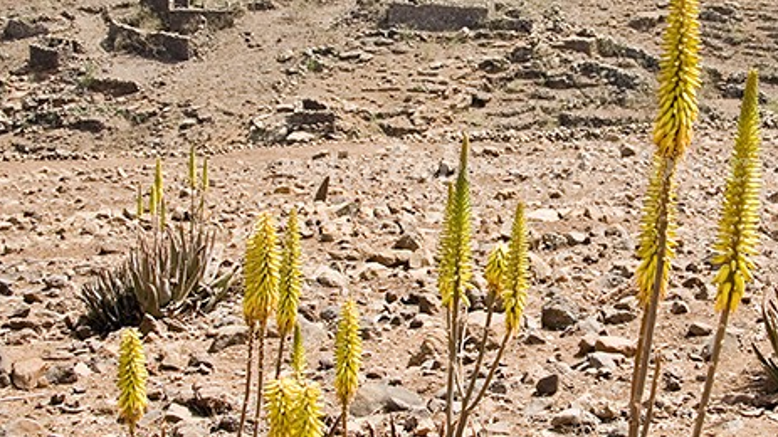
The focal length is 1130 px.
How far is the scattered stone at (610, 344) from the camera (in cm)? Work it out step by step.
Edge pixels: (579, 344), (636, 347)
Real span ≈ 33.7 cm
Span in pixels = √((636 − 579)² + (347 − 344)²) = 57 px
Depth = focal length × real span / span in pixels = 1130 × 33.7 / 57 = 668.1 cm
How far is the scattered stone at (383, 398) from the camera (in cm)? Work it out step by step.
Edge pixels: (350, 407), (425, 401)
Real span ≈ 38.0 cm
Span in pixels = √((425 − 350)² + (407 − 401)²) = 75 px
Depth = focal length × real span / span in pixels = 1130 × 38.0 / 75 = 572.5 cm
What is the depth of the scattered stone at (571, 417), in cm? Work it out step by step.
Edge pixels: (549, 422), (596, 416)
Real span ≈ 22.7 cm
Span in pixels = √((596 − 549)² + (422 − 416)²) = 47 px
Depth = focal length × real span / span in pixels = 1130 × 22.7 / 47 = 545.8 cm
